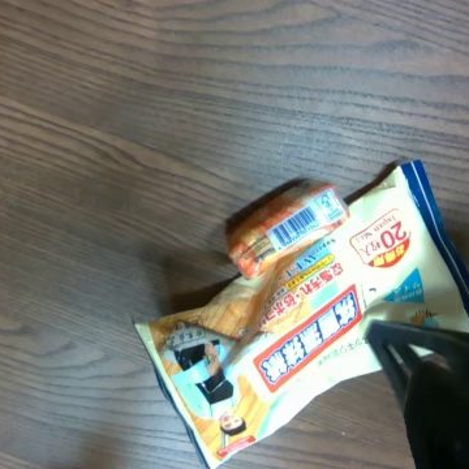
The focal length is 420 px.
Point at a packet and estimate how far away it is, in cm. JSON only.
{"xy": [381, 271], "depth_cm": 27.7}
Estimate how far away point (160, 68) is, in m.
0.29
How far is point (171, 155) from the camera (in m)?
0.30
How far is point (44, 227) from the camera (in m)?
0.32
